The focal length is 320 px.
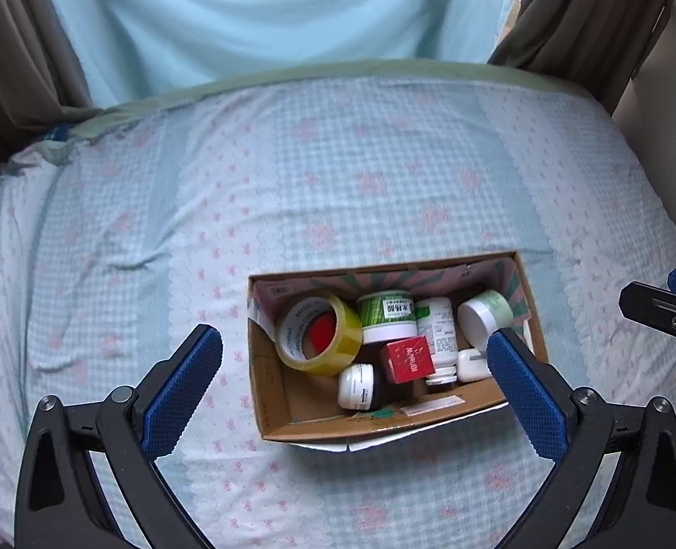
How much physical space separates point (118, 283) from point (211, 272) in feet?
0.638

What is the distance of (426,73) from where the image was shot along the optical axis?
0.609 metres

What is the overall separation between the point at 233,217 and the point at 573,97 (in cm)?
95.0

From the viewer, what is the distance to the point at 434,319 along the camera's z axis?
1.255 feet

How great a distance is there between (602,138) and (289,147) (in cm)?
80.7

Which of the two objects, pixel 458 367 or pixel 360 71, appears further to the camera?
pixel 360 71

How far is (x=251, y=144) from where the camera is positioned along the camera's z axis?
54.6 centimetres

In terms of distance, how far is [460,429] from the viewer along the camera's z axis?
0.370 metres

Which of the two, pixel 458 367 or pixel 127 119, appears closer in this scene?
pixel 458 367

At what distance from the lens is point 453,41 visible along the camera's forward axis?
685 millimetres

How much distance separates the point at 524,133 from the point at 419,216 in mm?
359

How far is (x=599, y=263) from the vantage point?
0.443m

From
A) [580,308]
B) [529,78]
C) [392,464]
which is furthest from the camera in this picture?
[529,78]

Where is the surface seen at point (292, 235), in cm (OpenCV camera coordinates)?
(-7.1, -6.0, 48.6)

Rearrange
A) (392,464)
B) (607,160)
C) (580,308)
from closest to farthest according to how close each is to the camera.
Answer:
1. (392,464)
2. (580,308)
3. (607,160)

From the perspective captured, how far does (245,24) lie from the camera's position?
23.24 inches

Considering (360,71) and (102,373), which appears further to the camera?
(360,71)

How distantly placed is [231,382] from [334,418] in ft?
0.491

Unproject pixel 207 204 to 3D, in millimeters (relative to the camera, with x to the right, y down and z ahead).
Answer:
(-229, -117, 507)

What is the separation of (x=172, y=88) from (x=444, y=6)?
81.8 cm

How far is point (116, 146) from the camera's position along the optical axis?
562mm

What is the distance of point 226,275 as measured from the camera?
46.7 centimetres

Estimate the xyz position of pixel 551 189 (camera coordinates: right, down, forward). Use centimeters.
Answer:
(42.2, -15.9, 50.3)
